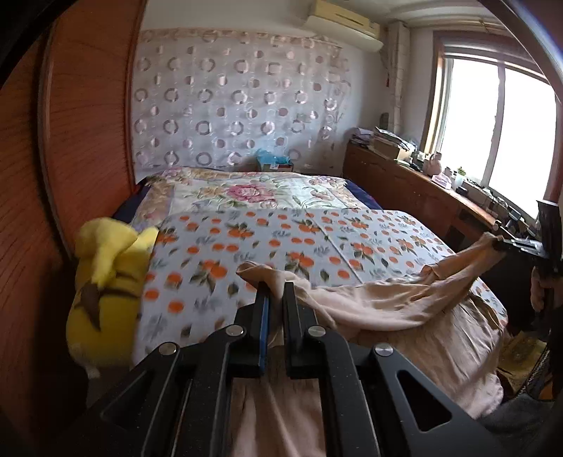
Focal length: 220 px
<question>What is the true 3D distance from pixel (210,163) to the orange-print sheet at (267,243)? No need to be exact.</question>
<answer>1.9 m.</answer>
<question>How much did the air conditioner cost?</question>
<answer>Can't tell from the photo.</answer>
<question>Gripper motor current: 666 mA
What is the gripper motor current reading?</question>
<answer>666 mA</answer>
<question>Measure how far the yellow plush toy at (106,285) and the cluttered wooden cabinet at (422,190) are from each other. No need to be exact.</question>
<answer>1.9 m.</answer>
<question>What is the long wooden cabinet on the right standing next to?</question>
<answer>It stands next to the window.</answer>
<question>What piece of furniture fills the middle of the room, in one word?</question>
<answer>Bed</answer>
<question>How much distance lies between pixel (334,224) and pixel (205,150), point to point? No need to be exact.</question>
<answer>1.8 m.</answer>
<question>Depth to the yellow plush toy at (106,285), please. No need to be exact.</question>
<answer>0.3 m.</answer>
